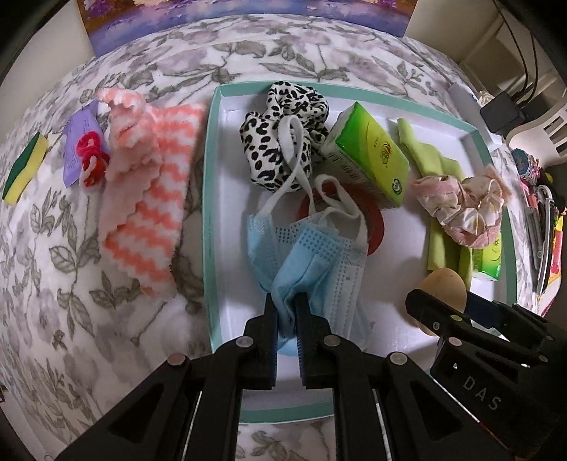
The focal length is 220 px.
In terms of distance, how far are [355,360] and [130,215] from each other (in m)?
0.159

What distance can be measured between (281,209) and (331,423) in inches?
6.70

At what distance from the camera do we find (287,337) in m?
0.104

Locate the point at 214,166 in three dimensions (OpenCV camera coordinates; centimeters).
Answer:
(-4.4, -5.0, 12.9)

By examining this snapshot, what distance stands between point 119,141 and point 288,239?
0.423 ft

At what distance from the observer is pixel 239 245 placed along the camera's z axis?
14.0 cm

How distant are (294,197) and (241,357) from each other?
0.358 ft

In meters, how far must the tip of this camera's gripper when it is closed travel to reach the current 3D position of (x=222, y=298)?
0.038

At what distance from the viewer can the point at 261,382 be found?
6.3cm

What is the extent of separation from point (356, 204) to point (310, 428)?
170mm

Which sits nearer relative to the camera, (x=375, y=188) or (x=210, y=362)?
(x=210, y=362)

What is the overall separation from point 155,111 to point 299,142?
0.452 ft

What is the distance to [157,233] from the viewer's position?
0.121 metres

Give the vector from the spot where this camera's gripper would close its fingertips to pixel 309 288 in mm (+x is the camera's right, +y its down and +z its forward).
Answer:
(14, -11, -20)

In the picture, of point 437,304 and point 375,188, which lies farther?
point 375,188

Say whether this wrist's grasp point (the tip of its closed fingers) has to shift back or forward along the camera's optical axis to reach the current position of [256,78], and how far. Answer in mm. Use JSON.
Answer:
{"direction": "forward", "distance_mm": 37}

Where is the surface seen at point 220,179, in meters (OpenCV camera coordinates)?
(-0.044, -0.045, 0.144)

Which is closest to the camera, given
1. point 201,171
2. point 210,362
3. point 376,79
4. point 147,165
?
point 210,362

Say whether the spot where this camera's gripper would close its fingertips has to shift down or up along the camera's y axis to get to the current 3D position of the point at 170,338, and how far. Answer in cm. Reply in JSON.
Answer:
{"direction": "down", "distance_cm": 3.2}

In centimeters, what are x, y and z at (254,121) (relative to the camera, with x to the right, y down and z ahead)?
(-1.5, -6.4, 10.1)

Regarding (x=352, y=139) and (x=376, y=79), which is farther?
(x=376, y=79)

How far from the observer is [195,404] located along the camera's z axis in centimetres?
5.8

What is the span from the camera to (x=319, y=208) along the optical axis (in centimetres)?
13.3

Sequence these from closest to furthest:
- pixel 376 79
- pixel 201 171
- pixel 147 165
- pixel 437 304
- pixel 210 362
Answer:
pixel 210 362 → pixel 437 304 → pixel 147 165 → pixel 201 171 → pixel 376 79

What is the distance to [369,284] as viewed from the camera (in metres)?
0.143

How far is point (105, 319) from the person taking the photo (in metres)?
0.123

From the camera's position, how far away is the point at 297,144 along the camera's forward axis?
0.107 meters
